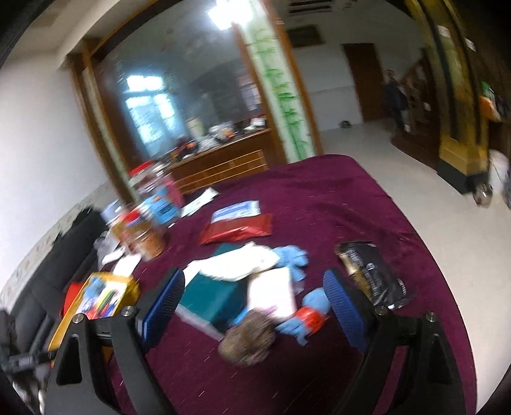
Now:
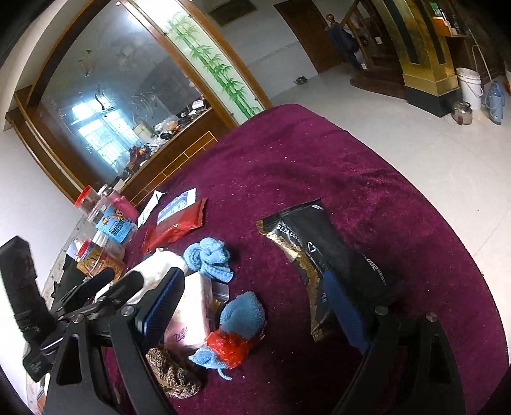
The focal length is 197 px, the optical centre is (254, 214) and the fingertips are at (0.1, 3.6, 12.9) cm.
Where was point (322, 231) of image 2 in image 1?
[377, 258]
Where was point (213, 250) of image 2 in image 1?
[297, 255]
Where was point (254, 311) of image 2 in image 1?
[326, 301]
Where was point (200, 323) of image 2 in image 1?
[289, 302]
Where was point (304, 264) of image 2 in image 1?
[359, 277]
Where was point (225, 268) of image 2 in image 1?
[301, 270]
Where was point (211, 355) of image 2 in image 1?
[300, 324]
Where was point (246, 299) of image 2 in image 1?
[321, 292]
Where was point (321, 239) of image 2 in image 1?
[377, 262]
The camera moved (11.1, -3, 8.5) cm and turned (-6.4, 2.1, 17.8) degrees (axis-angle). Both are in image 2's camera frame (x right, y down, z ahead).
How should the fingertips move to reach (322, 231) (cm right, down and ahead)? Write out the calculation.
Same point in image 1: (377, 258)
Lens distortion: too large to triangulate
Depth ≈ 14.7 cm
Right of the camera ≈ 5.3 cm
Down from the camera ≈ 1.3 cm
Offset = (right, down, depth) - fingertips = (5.3, 1.3, 14.7) - (0.1, 3.6, 12.9) = (5.2, -2.3, 1.8) cm
Is that point where the fingertips would close? no
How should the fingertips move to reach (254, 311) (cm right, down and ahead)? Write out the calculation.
Same point in image 1: (326, 301)
Lens distortion: too large to triangulate
Depth ≈ 15.1 cm
Right of the camera ≈ -0.1 cm
Down from the camera ≈ 8.1 cm
Offset = (right, down, depth) - fingertips = (-0.1, 8.1, 15.1) - (0.1, 3.6, 12.9) = (-0.2, 4.5, 2.2) cm
Is that point where the fingertips would close? no
